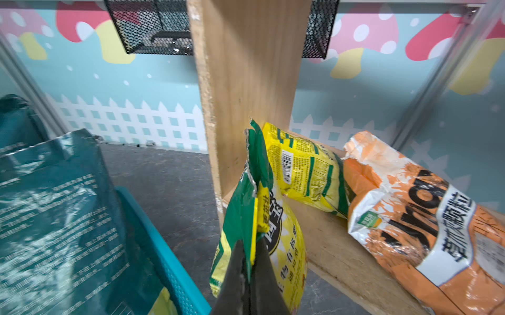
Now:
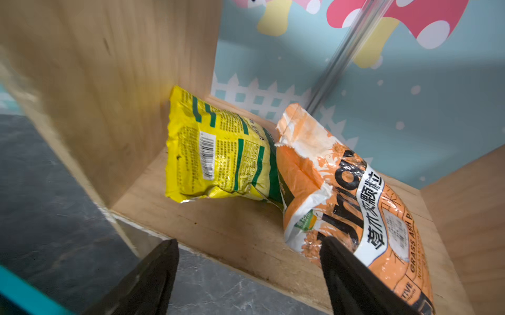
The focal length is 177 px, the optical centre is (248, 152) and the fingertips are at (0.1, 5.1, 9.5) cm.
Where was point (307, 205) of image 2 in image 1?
[367, 200]
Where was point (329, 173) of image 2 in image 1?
[401, 191]
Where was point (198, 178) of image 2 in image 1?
[279, 180]
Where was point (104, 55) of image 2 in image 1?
[237, 106]
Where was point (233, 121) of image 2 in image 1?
[306, 144]
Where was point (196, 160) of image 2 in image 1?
[279, 168]
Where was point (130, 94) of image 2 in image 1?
[244, 126]
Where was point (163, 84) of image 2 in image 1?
[259, 121]
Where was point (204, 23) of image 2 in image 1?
[287, 81]
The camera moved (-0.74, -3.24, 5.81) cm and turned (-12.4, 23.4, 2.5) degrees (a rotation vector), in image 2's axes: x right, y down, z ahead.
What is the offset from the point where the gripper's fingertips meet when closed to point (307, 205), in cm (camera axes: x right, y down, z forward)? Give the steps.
In image 1: (367, 200)
Lens distortion: small
With the camera's turn undone = (367, 200) rotated by (12.4, -23.4, -2.5) degrees = (280, 153)
Shift in y = 153 - 205 = -52 px
Pixels from centre = 153 - 152 = 1 px
Depth = (focal length × move down - pixels from centre × move ahead) / shift = (177 × (-3.24) - 1 × 5.81) / (-52) = (-573.48 - 5.81) / (-52) = -579.29 / (-52) = 11.1 cm
Right of the camera ≈ 3.7 cm
Down from the camera ≈ 3.1 cm
From the fingertips = (right, down, depth) - fingertips = (3.7, 3.1, 11.1) - (0.1, 5.1, 9.5) = (3.6, -2.0, 1.6) cm
Between the fingers? no
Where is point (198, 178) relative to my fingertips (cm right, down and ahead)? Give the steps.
In image 1: (279, 180)
Lens distortion: small
With the camera's turn undone = (279, 180) rotated by (12.4, -23.4, -2.5) degrees = (206, 141)
Shift in y = 141 - 178 = -37 px
Pixels from centre = 141 - 152 = -11 px
Depth = (focal length × move down - pixels from centre × move ahead) / shift = (177 × (-3.24) - (-11) × 5.81) / (-37) = (-573.48 - (-63.91)) / (-37) = -509.57 / (-37) = 13.8 cm
Right of the camera = (x - centre x) × depth / focal length = (198 - 248) × 13.8 / 177 = -3.9 cm
Down from the camera = (y - centre y) × depth / focal length = (178 - 152) × 13.8 / 177 = 2.0 cm
From the fingertips = (right, down, depth) - fingertips = (-3.9, 2.0, 13.8) - (0.1, 5.1, 9.5) = (-4.0, -3.1, 4.3) cm
Between the fingers? no
